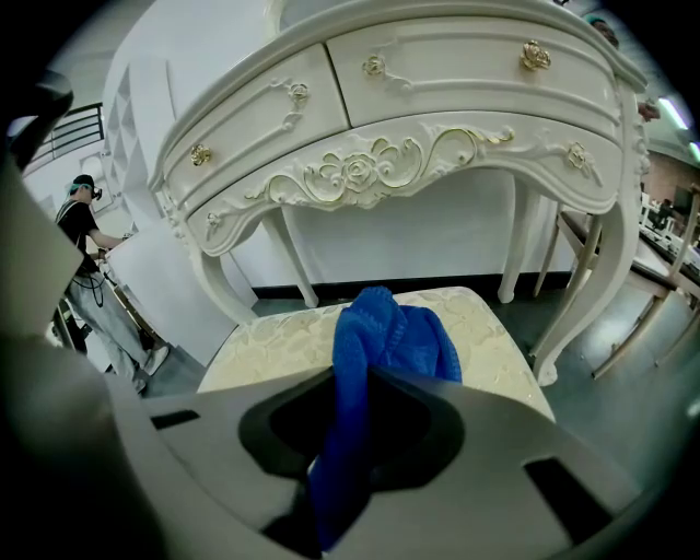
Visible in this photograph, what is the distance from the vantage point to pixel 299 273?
28.78 inches

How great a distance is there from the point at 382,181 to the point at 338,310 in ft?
0.491

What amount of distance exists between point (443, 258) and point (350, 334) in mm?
661

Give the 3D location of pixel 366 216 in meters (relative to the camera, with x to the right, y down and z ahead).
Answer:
(0.054, -0.261, 0.606)

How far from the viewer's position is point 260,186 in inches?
7.31

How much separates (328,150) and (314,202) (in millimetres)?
64

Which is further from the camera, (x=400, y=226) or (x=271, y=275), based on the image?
(x=271, y=275)

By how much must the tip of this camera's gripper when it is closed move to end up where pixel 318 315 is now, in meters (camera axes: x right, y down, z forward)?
(-0.032, -0.017, 0.078)

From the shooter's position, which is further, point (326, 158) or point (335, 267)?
point (335, 267)

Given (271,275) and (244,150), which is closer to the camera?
(244,150)

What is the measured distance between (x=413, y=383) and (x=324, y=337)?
0.100 metres

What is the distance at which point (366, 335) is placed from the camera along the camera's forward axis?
106mm

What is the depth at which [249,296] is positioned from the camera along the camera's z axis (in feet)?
3.451

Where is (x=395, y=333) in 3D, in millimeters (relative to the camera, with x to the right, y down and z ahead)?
(31, 35, 115)

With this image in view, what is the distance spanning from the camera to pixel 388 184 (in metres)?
0.159

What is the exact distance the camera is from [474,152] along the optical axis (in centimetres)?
11.3

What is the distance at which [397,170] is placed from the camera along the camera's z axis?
149 mm

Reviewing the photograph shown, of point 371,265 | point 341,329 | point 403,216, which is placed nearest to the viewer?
point 341,329

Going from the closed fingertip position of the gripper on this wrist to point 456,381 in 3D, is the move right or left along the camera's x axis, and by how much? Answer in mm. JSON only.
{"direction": "right", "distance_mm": 82}

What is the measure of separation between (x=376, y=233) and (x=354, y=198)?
480mm

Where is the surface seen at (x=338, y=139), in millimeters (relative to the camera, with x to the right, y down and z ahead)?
(-15, -156, 145)

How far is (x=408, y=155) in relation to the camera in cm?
13.7

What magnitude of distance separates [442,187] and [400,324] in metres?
0.573

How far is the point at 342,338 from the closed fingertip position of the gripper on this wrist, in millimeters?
18

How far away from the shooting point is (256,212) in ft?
0.698

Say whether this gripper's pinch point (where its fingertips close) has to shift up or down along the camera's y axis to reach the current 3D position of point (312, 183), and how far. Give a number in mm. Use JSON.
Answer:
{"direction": "up", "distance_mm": 173}

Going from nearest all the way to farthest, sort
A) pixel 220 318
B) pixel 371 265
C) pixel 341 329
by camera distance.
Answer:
pixel 341 329 < pixel 371 265 < pixel 220 318
